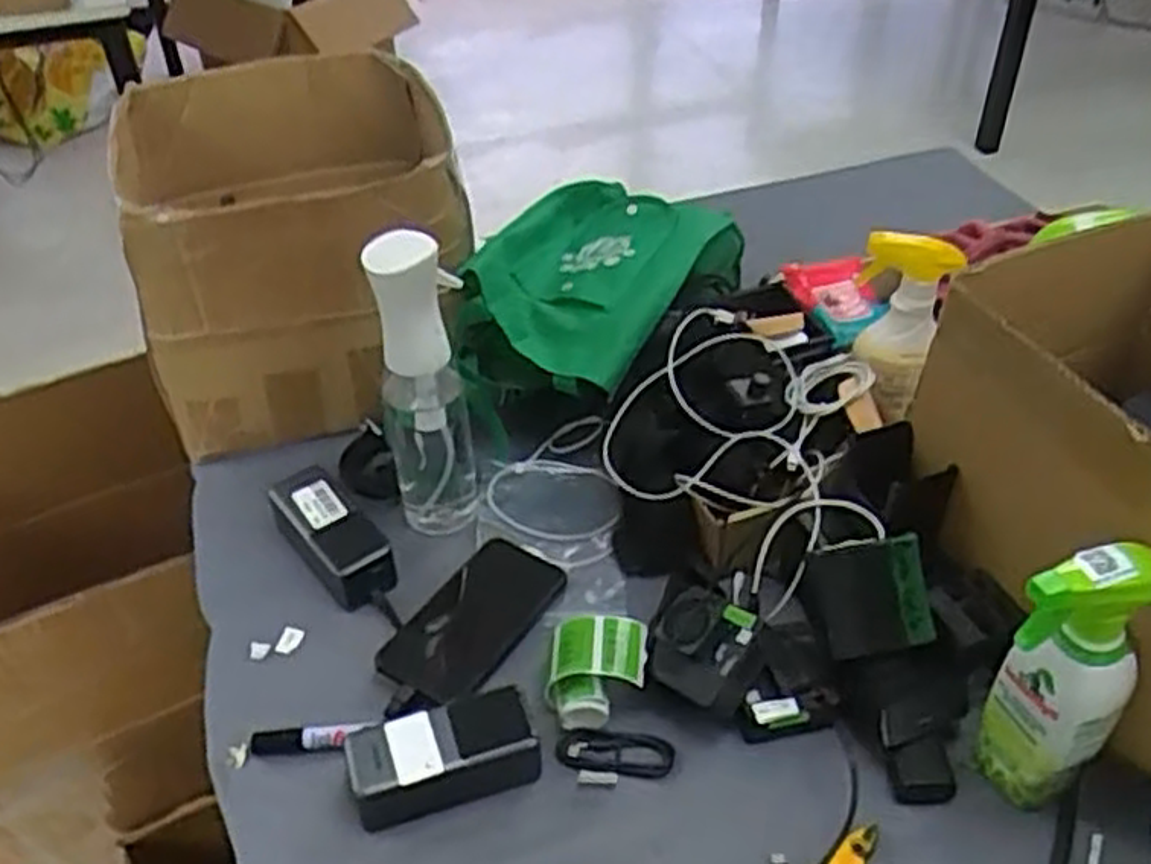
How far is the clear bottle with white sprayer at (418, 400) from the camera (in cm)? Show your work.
Edges: (401, 229), (444, 536)
Physical span: about 24.8 cm
Span in the image = sqrt((444 - 401)^2 + (536 - 229)^2) = 310 px
Focal length: about 1040 px
Depth = focal length * physical span / span in the image = 1040 * 24.8 / 310 = 83.2 cm
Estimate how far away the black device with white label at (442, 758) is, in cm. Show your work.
Edges: (350, 785), (532, 729)
Physical span: about 13.2 cm
Span in the image = sqrt((532 - 350)^2 + (785 - 729)^2) = 190 px
Depth = focal length * physical span / span in the image = 1040 * 13.2 / 190 = 72.3 cm
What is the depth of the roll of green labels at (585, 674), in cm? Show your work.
Edges: (595, 614), (595, 729)
Physical span: about 8.5 cm
Span in the image = 729 - 614 = 115 px
Depth = focal length * physical span / span in the image = 1040 * 8.5 / 115 = 76.9 cm
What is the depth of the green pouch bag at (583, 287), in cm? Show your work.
Edges: (460, 276), (740, 276)
Physical span: about 26.7 cm
Span in the image = 740 - 460 = 280 px
Depth = focal length * physical span / span in the image = 1040 * 26.7 / 280 = 99.2 cm
